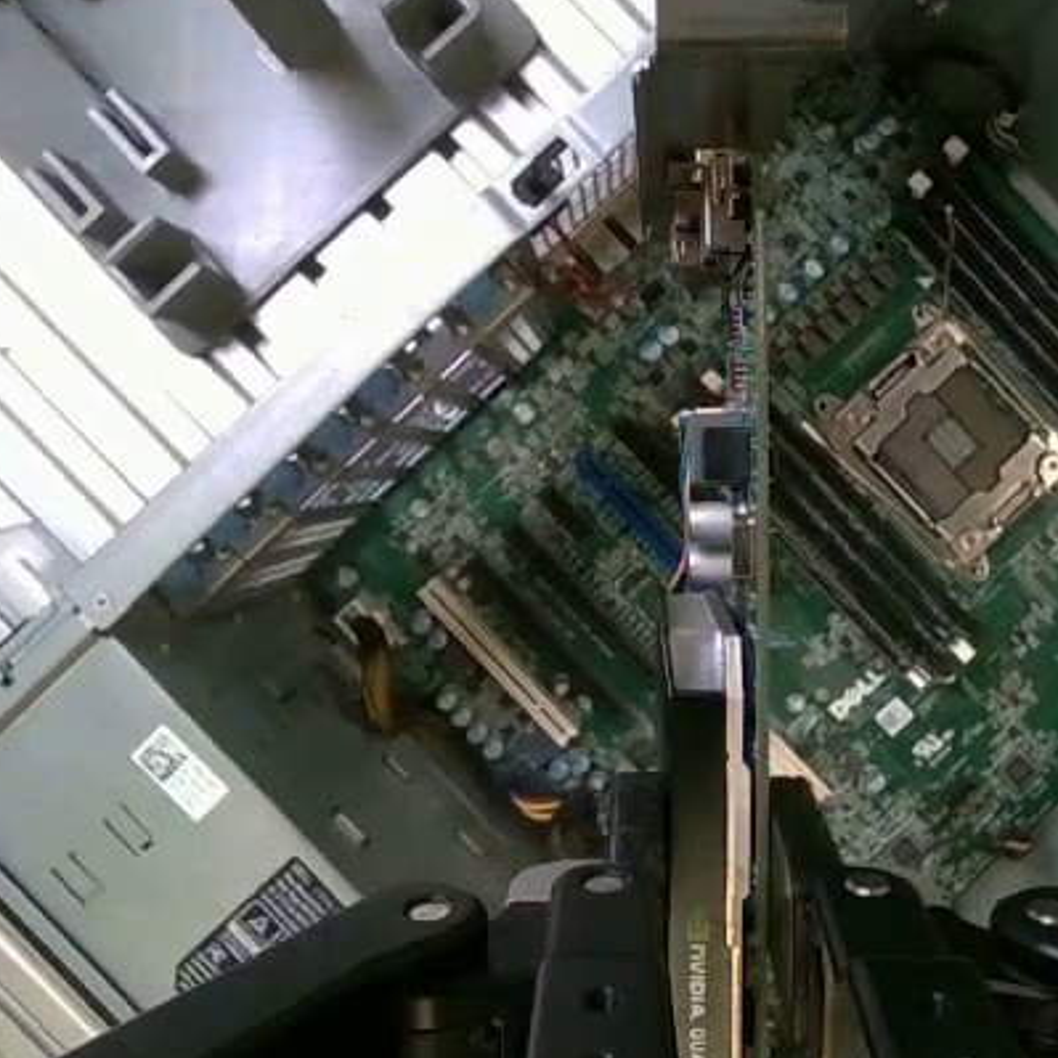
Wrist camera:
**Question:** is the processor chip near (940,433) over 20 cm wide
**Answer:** no

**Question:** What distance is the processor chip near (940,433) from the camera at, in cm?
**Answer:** 43.1 cm

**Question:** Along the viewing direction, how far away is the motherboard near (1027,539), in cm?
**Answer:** 43.3 cm

